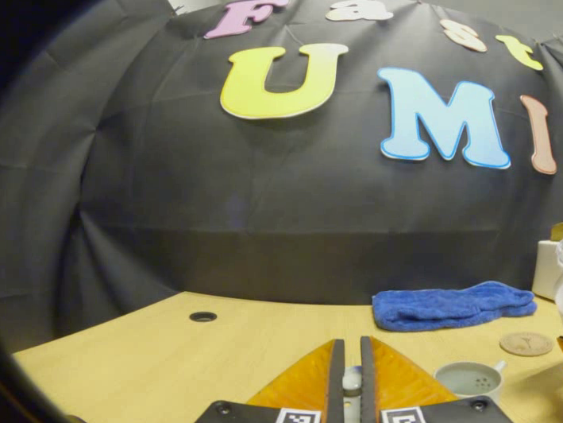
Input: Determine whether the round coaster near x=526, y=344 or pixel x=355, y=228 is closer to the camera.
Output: the round coaster near x=526, y=344
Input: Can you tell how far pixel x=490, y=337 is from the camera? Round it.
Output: approx. 26 centimeters
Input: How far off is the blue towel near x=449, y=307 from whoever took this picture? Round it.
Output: approx. 38 centimeters
